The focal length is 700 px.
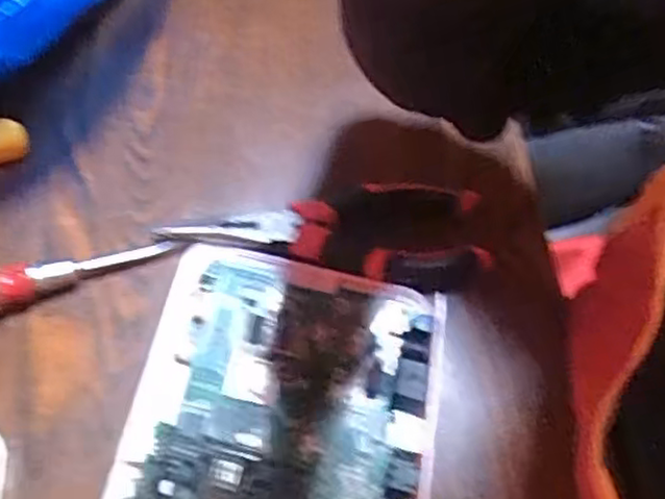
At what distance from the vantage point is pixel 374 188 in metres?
0.358

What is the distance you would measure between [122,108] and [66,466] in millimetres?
189

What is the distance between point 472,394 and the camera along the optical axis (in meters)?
0.334

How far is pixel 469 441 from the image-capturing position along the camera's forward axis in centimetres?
32.5

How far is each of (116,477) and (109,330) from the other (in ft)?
0.216

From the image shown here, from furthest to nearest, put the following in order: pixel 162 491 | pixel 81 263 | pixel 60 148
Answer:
pixel 60 148 > pixel 81 263 > pixel 162 491

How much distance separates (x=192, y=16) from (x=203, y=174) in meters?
0.117

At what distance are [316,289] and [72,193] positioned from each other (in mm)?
137

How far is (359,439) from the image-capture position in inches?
12.05

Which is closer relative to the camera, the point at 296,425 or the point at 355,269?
the point at 296,425

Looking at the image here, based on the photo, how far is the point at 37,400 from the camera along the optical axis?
302 mm

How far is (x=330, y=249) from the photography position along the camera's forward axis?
0.344m

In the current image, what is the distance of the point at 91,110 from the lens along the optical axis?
0.374m

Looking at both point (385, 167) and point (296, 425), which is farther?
point (385, 167)

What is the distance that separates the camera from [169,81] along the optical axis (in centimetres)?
39.1

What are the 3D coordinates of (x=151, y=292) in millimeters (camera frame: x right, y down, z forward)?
(-89, 20, 335)

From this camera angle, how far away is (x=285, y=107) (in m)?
0.395

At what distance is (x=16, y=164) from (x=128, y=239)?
0.252 ft

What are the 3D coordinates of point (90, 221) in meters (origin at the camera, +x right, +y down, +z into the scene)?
(-0.125, -0.015, 0.345)

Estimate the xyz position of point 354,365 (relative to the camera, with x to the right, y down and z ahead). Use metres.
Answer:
(0.007, 0.049, 0.319)

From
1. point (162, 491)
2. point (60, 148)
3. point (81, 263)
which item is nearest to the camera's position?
point (162, 491)

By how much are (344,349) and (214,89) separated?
0.560 feet

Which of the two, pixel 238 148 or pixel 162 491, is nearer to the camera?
pixel 162 491
